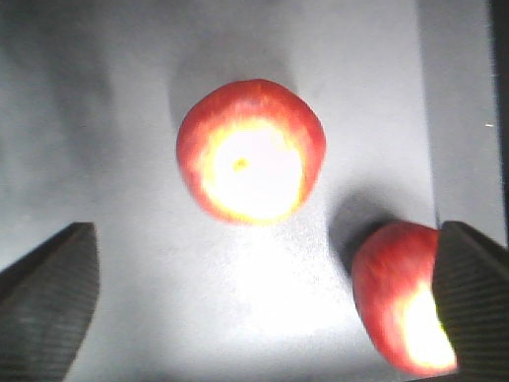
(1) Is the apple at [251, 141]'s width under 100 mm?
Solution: yes
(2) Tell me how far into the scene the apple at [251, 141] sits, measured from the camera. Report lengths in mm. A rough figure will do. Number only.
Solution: 217
